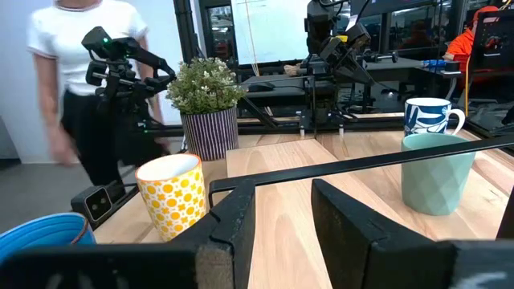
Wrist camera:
<question>Distance the end effector must still advance to draw even with the teal-green mug? Use a full sentence.</question>
<answer>In the pointing direction, the distance still to close between the jaws and the teal-green mug is 21.3 centimetres.</answer>
<question>Right or left: which way to slide the gripper toward the teal-green mug? Use a full sentence.</question>
<answer>Horizontally, the teal-green mug is offset from the gripper to the right.</answer>
